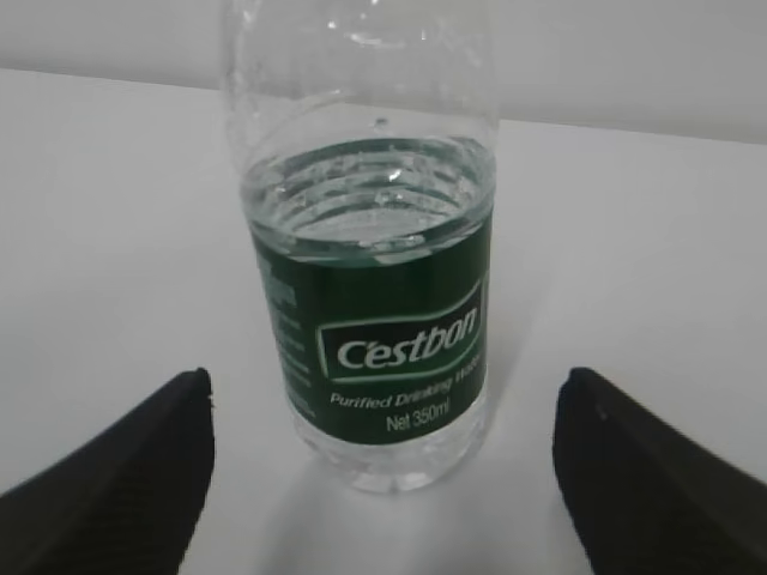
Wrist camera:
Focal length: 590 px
Query: Shift the hand to face the bottle at (370, 301): how much over and up or down? I need it in cm.
Result: 0.2 centimetres left, 1.6 centimetres up
Query: Work out how far the bottle at (370, 301) is from the camera's viewpoint.
(A) 109.3 centimetres
(B) 25.2 centimetres
(C) 12.1 centimetres
(D) 52.5 centimetres
Result: C
